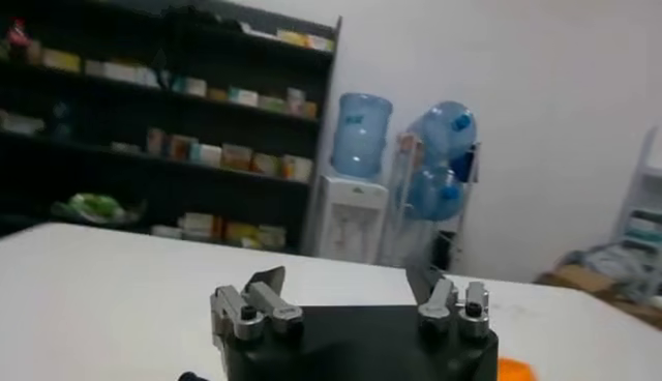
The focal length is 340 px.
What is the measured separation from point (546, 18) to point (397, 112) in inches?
41.06

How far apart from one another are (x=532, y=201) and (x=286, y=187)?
156.0 centimetres

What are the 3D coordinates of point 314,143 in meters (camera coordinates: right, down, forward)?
(-0.091, -0.294, 1.913)

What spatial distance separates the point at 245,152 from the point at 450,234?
123.8 cm

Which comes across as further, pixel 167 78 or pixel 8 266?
pixel 167 78

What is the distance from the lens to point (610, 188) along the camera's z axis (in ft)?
7.335

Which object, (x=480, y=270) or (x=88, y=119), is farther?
(x=480, y=270)

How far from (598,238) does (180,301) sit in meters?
2.727

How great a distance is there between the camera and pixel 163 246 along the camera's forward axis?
0.637 metres

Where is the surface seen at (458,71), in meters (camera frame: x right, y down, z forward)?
(0.734, -0.712, 1.954)

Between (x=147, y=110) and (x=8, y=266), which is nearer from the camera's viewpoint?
(x=8, y=266)

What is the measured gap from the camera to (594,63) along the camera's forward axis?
6.766 feet

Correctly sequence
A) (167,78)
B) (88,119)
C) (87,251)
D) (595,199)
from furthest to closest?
(595,199) > (88,119) > (167,78) > (87,251)

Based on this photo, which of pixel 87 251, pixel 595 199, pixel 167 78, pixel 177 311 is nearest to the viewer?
pixel 177 311

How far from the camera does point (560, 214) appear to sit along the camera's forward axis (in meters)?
2.213

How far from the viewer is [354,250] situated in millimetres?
1669

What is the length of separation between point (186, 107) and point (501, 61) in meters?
1.791

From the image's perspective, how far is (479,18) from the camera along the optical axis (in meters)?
1.918

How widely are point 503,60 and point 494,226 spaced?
0.997 m

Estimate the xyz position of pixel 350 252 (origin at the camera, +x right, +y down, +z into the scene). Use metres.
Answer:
(0.092, 0.272, 1.666)

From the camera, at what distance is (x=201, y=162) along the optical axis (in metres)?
1.704

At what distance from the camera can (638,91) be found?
2.138 m

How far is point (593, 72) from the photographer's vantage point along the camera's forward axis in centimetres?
207.2
